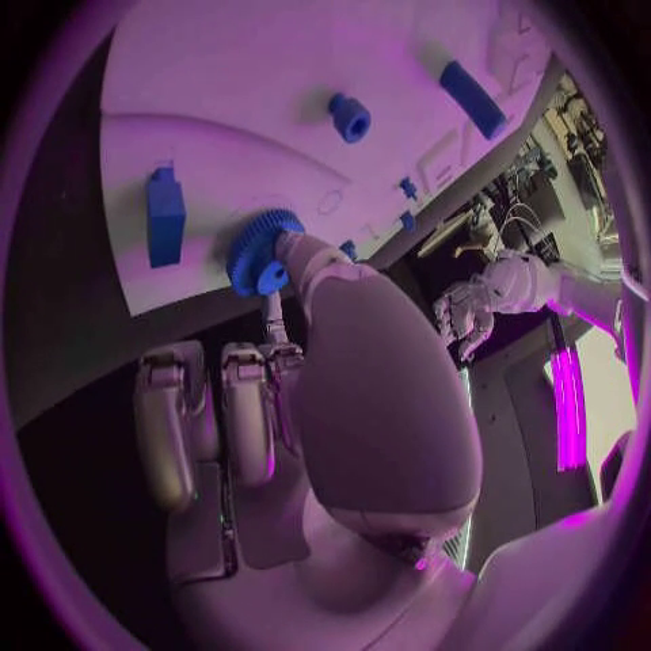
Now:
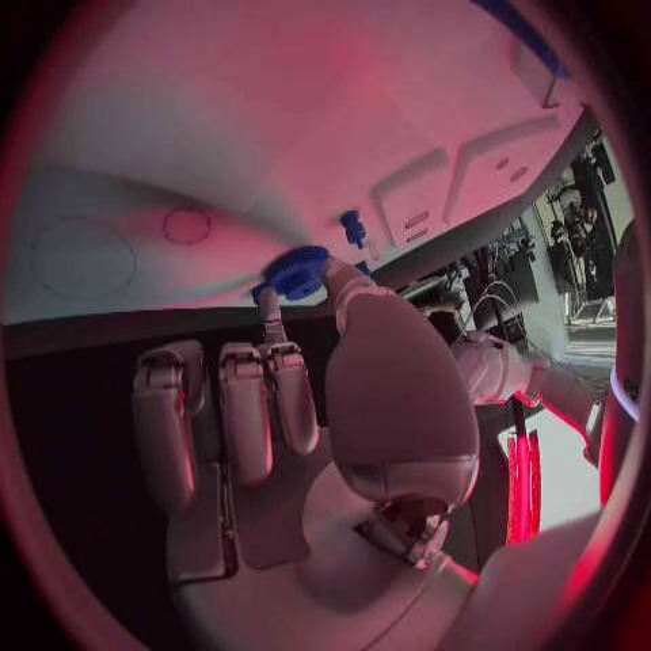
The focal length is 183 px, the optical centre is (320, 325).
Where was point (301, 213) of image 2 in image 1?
[382, 185]
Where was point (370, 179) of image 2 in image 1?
[417, 158]
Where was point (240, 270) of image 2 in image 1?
[340, 231]
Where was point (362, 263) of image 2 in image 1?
[407, 213]
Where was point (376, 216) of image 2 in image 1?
[418, 177]
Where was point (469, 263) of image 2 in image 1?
[491, 193]
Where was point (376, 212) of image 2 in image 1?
[419, 174]
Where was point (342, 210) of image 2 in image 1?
[401, 179]
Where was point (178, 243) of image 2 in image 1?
[319, 213]
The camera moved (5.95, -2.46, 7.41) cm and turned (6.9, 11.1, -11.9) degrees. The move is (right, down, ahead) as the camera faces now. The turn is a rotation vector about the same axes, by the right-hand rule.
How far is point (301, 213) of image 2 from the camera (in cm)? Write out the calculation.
Same point in image 1: (382, 185)
Lens distortion: too large to triangulate
Depth by eye ≈ 10.3 cm
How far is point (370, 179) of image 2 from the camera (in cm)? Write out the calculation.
Same point in image 1: (417, 158)
Lens distortion: too large to triangulate
Depth by eye ≈ 9.3 cm
